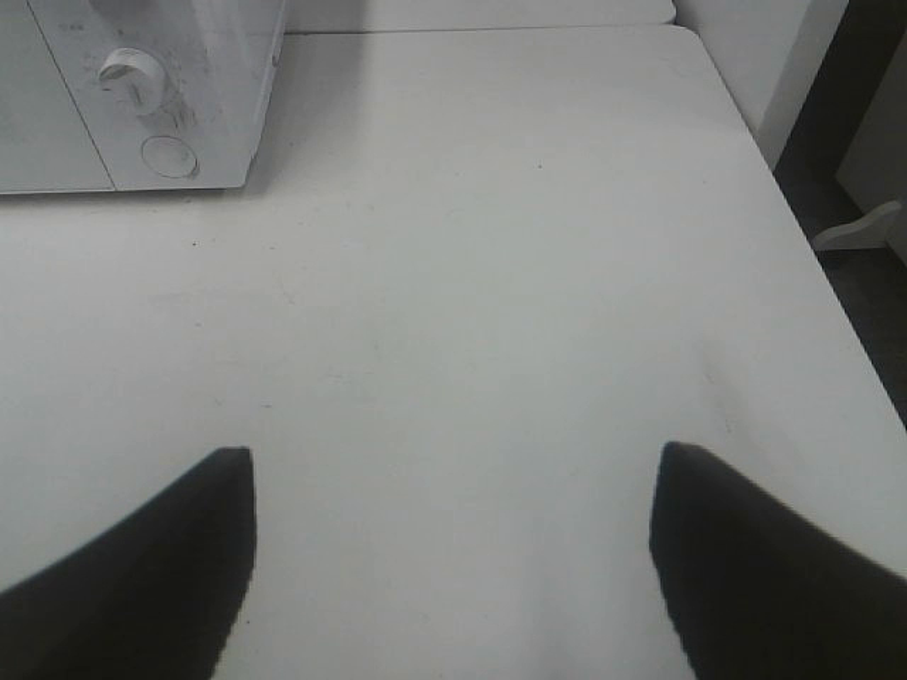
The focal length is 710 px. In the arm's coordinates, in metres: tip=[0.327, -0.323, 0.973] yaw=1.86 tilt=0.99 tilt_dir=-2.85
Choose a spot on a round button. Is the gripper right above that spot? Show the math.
Round button: at (167, 156)
Where the gripper would land: below the picture
Error right in the picture: about -0.188 m
Error up in the picture: about 0.332 m
Picture right, in the arm's axes = (cos(yaw), sin(yaw)) = (cos(1.86), sin(1.86)) = (-0.285, 0.958)
Picture up, in the arm's axes = (-sin(yaw), cos(yaw)) = (-0.958, -0.285)
Move = error right * picture right + error up * picture up = -0.188 * (-0.285, 0.958) + 0.332 * (-0.958, -0.285) = (-0.264, -0.275) m
Goal = tip + move = (0.327, -0.323) + (-0.264, -0.275) = (0.063, -0.598) m
Distance to move = sqrt((-0.264)^2 + (-0.275)^2) = 0.381 m
Lined up (within 0.02 m)? 0.381 >= 0.02, so no
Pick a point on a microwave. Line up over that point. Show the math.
Microwave: at (128, 95)
Where the gripper would land: below the picture
Error right in the picture: about -0.190 m
Error up in the picture: about 0.318 m
Picture right, in the arm's axes = (cos(yaw), sin(yaw)) = (cos(1.86), sin(1.86)) = (-0.285, 0.958)
Picture up, in the arm's axes = (-sin(yaw), cos(yaw)) = (-0.958, -0.285)
Move = error right * picture right + error up * picture up = -0.190 * (-0.285, 0.958) + 0.318 * (-0.958, -0.285) = (-0.250, -0.273) m
Goal = tip + move = (0.327, -0.323) + (-0.250, -0.273) = (0.077, -0.596) m
Distance to move = sqrt((-0.250)^2 + (-0.273)^2) = 0.370 m
Lined up before moving (within 0.02 m)? 0.370 >= 0.02, so no
